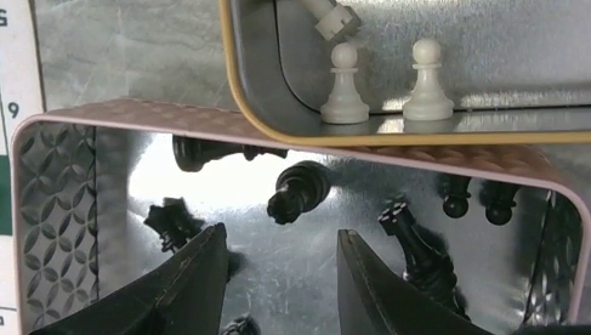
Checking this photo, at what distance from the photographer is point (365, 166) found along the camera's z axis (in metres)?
0.189

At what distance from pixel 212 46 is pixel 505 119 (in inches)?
4.13

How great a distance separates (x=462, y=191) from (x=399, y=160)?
0.143 feet

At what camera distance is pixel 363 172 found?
7.47 inches

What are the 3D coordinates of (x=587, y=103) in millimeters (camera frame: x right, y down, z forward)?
(92, -20, 164)

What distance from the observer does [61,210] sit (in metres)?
0.196

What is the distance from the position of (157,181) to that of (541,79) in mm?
144

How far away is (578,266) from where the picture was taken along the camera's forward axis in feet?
0.439

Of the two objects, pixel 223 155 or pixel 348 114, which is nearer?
pixel 348 114

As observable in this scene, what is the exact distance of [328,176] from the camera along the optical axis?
0.193 metres

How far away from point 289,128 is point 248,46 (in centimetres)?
2.4

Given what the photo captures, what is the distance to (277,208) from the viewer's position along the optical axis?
0.560 ft

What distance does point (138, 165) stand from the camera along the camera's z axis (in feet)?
0.688

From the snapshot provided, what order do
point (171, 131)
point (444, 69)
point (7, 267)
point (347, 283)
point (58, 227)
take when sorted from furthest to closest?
point (7, 267) > point (58, 227) > point (444, 69) > point (171, 131) > point (347, 283)

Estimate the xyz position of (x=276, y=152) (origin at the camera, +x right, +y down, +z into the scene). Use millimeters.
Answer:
(-7, -5, 185)

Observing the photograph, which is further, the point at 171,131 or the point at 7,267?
the point at 7,267

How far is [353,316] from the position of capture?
9.7cm

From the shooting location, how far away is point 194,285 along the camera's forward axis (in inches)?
4.06

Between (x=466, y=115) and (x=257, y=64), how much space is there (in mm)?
66

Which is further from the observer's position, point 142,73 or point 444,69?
point 142,73

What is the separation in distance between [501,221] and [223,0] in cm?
10.9

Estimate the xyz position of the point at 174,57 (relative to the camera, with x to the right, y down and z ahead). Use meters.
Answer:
(-0.046, -0.041, 0.198)

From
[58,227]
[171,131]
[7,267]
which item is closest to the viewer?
[171,131]
